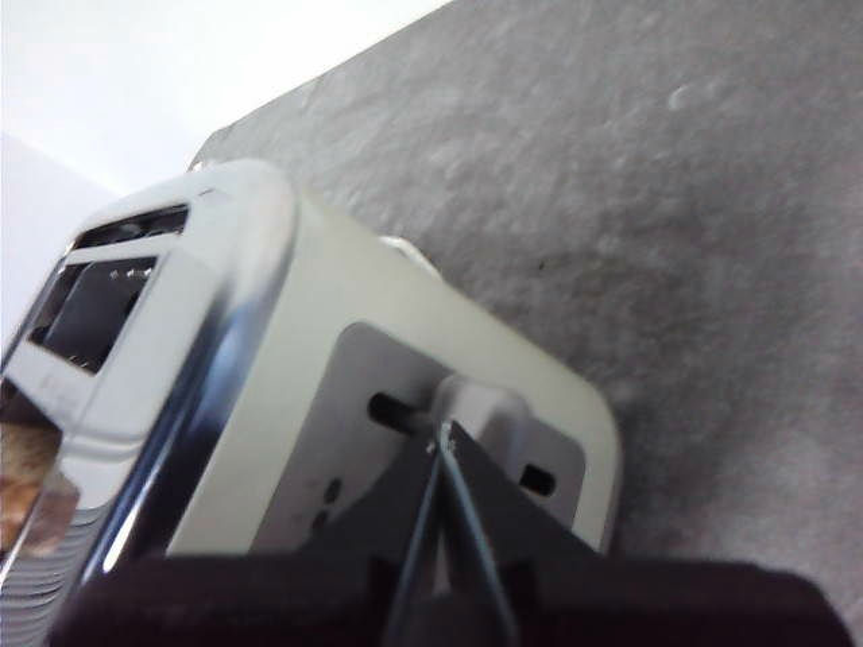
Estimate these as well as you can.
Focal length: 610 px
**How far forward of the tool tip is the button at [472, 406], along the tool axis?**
1.2 in

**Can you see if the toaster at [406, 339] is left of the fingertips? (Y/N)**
Y

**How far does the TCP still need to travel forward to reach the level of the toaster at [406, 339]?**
1.7 in

